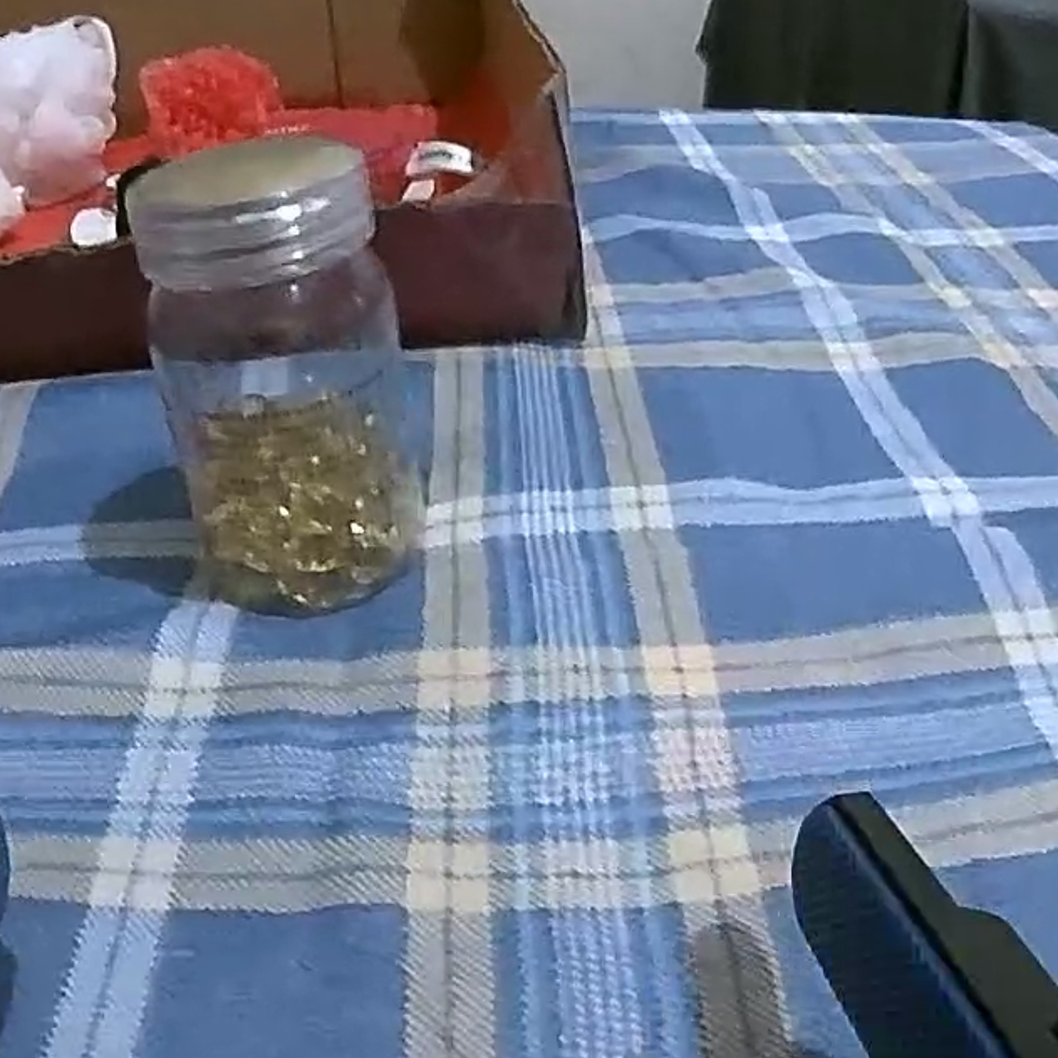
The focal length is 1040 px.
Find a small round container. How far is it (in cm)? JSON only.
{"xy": [277, 341], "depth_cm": 16.3}
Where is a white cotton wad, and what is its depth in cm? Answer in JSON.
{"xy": [25, 114], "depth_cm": 36.8}
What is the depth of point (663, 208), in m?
0.338
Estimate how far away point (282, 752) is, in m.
0.161
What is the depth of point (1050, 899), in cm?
11.8
